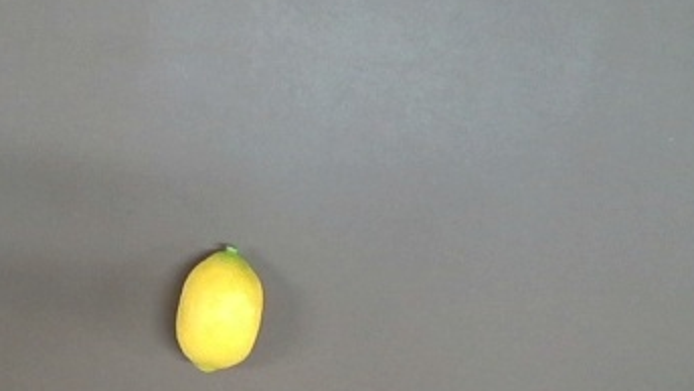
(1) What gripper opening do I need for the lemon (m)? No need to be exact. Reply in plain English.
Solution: Roughly 0.06 m.
